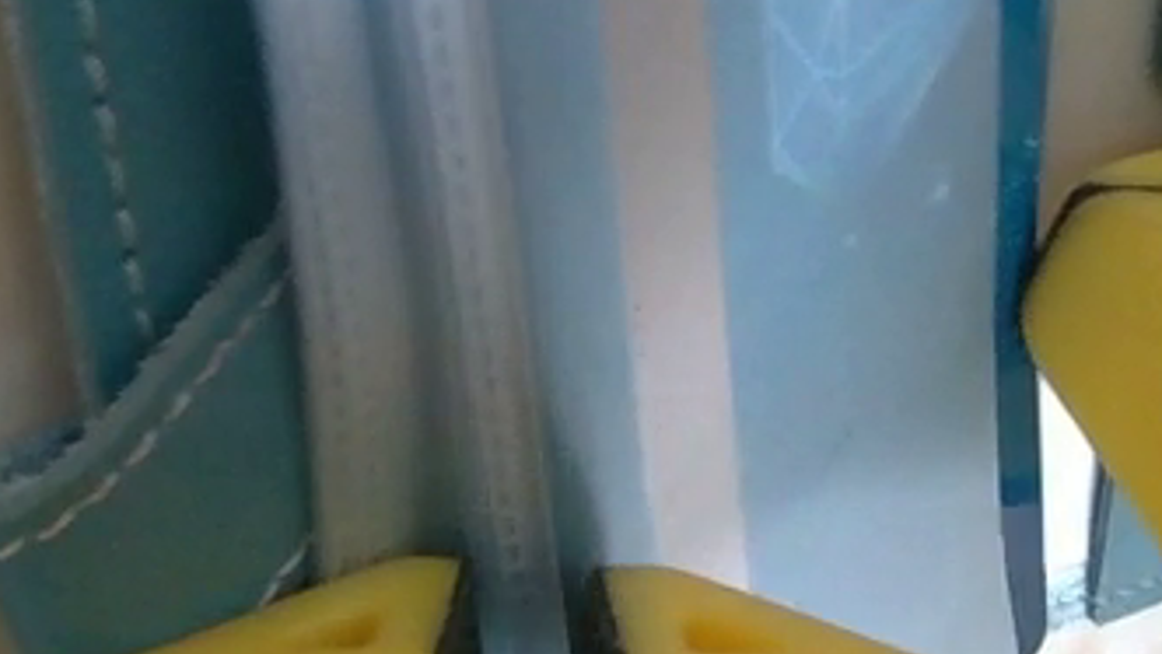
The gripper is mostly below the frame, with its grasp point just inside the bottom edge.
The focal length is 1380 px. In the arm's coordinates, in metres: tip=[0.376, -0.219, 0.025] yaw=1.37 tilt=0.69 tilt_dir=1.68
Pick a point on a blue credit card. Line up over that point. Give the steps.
Blue credit card: pixel (824, 222)
Where the gripper would land: (531, 629)
Gap right in the picture ~ 0.023 m
Gap up in the picture ~ 0.025 m
Picture right, in the arm's axes = (cos(yaw), sin(yaw)) = (cos(1.37), sin(1.37)) = (0.199, 0.980)
Picture up, in the arm's axes = (-sin(yaw), cos(yaw)) = (-0.980, 0.199)
Move = gap right * picture right + gap up * picture up = 0.023 * (0.199, 0.980) + 0.025 * (-0.980, 0.199) = (-0.020, 0.028) m
Target = tip + move = (0.376, -0.219) + (-0.020, 0.028) = (0.356, -0.191) m
Length of the move = sqrt((-0.020)**2 + 0.028**2) = 0.034 m
Lined up before moving (within 0.02 m)? 0.034 >= 0.02, so no
